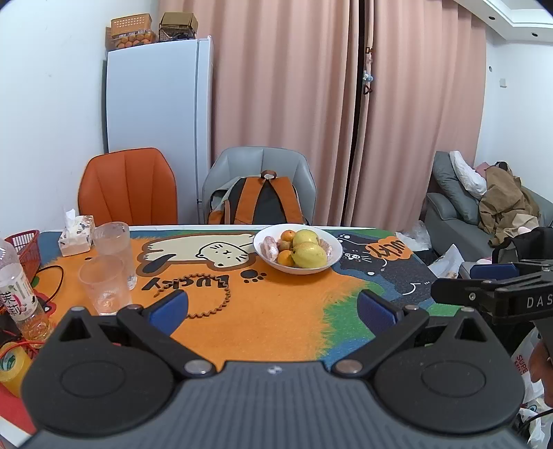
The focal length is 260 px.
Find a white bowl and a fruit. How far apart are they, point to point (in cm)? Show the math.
White bowl: at (290, 270), depth ≈ 52.0 cm
Fruit: at (308, 255), depth ≈ 51.7 cm
Gap across the image ≈ 4.7 cm
Depth gap = 52.0 − 51.7 = 0.3 cm
Straight-line distance = √(gap across the image² + depth gap²) = √(4.7² + 0.3²) = 4.7 cm
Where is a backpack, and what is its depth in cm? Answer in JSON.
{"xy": [252, 200], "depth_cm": 99.1}
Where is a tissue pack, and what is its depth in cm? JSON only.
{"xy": [75, 239], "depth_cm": 52.5}
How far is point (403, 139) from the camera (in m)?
1.773
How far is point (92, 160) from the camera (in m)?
0.966
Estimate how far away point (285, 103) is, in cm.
158.1
